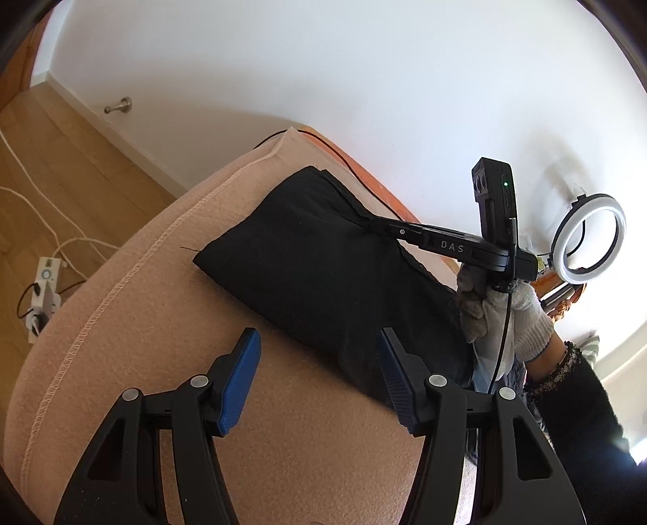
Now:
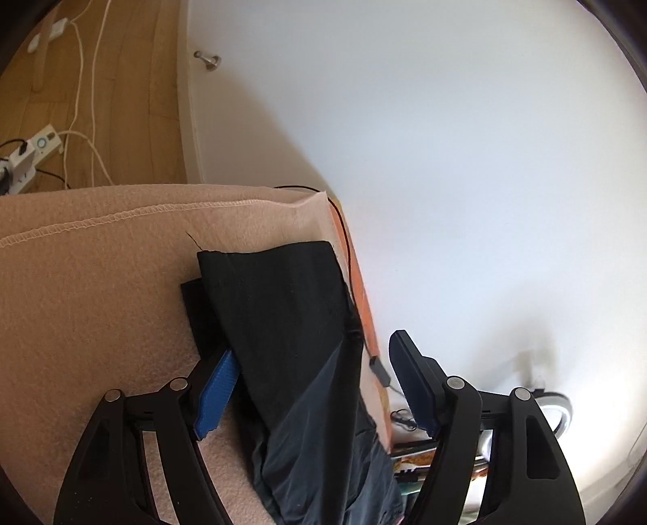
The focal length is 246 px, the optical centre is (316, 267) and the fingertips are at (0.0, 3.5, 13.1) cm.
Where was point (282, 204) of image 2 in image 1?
[264, 158]
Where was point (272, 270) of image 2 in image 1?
[273, 217]
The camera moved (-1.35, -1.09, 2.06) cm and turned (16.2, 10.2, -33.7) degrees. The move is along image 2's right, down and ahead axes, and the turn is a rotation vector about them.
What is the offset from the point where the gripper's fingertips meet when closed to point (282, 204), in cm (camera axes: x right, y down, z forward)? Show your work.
Same point in image 1: (264, 158)
Lens distortion: too large to triangulate
Depth by eye ~ 19.7 cm
Right of the camera ~ -2.8 cm
Down from the camera ~ -5.2 cm
From the fingertips = (right, down, depth) - fingertips = (-2.8, -5.2, 19.7) - (0.0, 3.5, 13.1) = (-2.8, -8.7, 6.6) cm
Would the fingertips close on that exact spot? no
